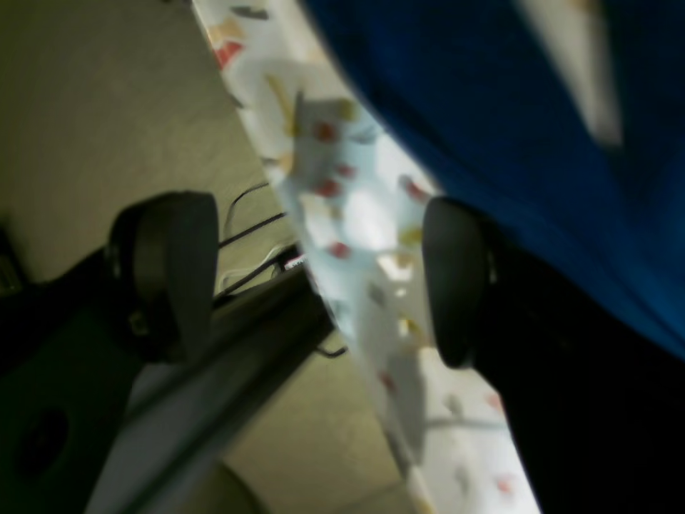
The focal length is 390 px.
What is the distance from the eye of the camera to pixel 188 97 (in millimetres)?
1031

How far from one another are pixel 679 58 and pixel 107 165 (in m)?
1.371

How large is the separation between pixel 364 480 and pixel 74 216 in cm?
126.6

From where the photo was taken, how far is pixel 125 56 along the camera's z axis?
1067mm

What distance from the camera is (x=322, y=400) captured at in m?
1.083

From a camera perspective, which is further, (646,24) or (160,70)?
(160,70)

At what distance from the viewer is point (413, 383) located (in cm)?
18.2

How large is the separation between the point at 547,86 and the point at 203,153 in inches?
41.17

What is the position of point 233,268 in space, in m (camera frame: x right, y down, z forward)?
(-0.317, 0.032, 1.114)

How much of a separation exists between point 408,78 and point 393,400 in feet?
0.452

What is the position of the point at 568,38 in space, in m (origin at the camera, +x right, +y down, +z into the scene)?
(0.077, -0.075, 0.139)

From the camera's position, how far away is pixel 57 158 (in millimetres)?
1248

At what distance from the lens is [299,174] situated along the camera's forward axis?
0.172m

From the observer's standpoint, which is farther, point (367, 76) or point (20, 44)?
point (20, 44)

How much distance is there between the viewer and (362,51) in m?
0.161

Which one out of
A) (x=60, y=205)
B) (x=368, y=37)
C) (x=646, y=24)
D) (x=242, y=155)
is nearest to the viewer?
(x=646, y=24)

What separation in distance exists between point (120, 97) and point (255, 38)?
118.0cm

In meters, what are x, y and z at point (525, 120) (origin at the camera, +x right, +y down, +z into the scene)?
(0.067, -0.050, 0.148)

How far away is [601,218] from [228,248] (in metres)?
1.046

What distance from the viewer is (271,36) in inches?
6.64

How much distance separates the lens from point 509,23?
144 mm

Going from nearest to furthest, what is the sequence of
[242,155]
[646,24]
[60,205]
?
[646,24] → [242,155] → [60,205]

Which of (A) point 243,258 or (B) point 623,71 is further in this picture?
(A) point 243,258
